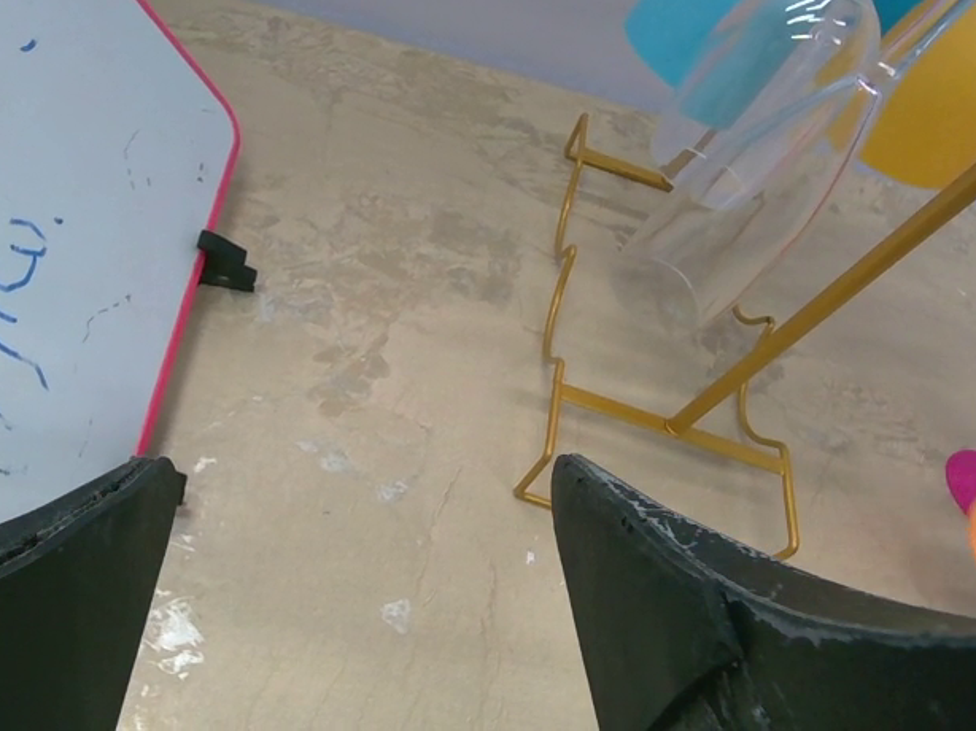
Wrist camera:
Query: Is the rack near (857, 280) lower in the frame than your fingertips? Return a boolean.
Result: False.
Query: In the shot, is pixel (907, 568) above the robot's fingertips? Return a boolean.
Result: False.
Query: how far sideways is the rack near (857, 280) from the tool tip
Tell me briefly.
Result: That's 20.2 centimeters to the right.
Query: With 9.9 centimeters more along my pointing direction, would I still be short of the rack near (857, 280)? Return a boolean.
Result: true
